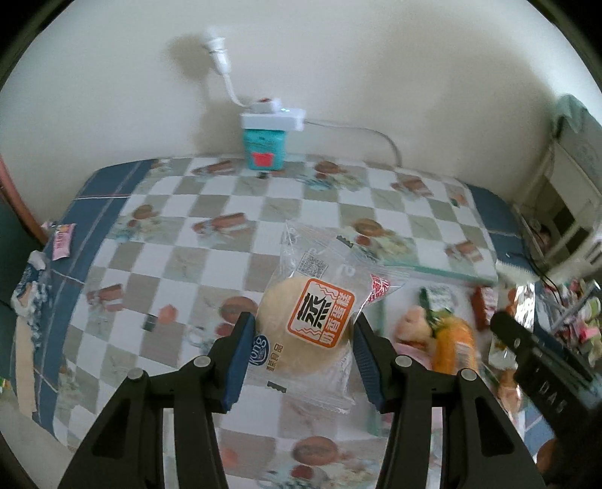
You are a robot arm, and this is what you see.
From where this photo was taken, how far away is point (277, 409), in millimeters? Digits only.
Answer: 221
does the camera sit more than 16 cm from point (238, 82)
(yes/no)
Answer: yes
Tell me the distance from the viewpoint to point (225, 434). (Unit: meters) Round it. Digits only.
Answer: 0.20
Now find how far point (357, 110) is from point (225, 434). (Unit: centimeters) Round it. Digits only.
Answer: 57
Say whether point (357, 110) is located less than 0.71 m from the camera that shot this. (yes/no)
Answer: yes
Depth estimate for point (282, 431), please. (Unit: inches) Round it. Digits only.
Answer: 8
